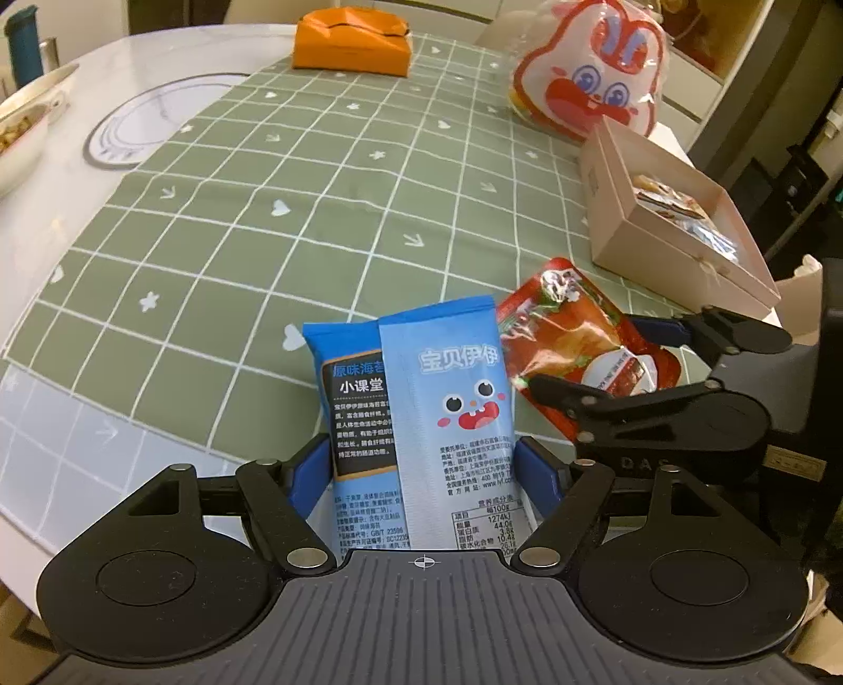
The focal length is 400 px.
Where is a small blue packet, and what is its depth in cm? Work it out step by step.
Pixel: (346, 350)
Edges: (331, 439), (392, 430)
Size in the image = sqrt((392 - 331)^2 + (439 - 430)^2) = 62 px
True size ≈ 2.3 cm
Depth = focal length * true size / size in the image = 400 * 2.3 / 62 = 14.8 cm
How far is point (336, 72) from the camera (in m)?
0.410
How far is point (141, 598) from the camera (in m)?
0.041
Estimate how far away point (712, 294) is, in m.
0.282
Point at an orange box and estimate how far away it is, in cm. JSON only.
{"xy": [341, 39], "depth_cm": 37.3}
